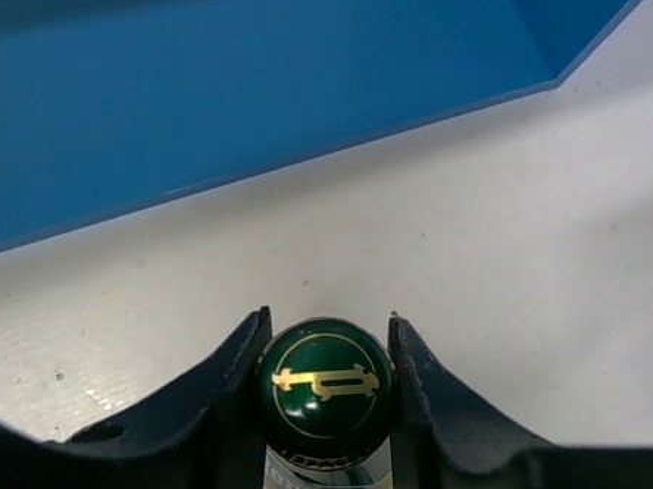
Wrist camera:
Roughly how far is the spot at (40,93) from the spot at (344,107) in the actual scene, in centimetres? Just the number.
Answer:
15.8
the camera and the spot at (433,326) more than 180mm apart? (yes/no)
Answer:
yes
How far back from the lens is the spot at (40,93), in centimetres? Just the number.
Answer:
29.9
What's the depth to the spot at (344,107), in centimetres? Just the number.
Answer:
33.2
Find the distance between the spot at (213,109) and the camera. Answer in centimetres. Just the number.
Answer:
31.5
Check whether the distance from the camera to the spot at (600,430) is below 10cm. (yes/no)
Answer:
no
